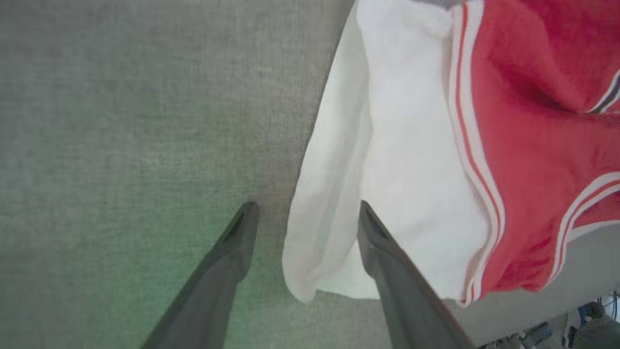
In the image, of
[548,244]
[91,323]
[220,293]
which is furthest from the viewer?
[548,244]

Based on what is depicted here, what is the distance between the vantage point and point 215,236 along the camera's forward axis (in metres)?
0.10

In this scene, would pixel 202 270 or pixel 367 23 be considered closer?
pixel 202 270

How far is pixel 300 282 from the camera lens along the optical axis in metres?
0.11

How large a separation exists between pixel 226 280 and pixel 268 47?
0.09 meters

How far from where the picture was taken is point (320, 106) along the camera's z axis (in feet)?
0.35

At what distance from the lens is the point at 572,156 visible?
0.459 ft

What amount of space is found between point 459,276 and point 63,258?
18.8cm

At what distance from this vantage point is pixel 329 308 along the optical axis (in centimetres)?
11.5

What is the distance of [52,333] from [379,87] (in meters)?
0.17

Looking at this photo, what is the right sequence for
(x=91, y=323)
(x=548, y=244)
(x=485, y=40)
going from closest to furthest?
(x=91, y=323) → (x=485, y=40) → (x=548, y=244)

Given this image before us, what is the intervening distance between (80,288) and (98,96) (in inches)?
2.89

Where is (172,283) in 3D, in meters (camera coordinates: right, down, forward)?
(-0.055, 0.047, 0.095)

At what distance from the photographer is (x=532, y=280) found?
0.14 metres

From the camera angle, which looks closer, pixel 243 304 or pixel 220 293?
pixel 220 293

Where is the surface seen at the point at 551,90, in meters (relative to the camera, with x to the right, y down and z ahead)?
(0.132, -0.042, 0.123)

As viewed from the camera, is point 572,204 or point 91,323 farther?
point 572,204

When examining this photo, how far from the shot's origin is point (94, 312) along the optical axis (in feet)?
0.29

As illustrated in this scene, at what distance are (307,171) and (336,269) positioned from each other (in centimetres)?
4.9

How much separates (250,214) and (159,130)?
0.05 meters

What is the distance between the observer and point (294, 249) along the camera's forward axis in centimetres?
10.8

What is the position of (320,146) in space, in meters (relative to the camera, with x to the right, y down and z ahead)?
(0.005, -0.009, 0.105)

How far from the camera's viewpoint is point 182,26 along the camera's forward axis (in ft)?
0.30
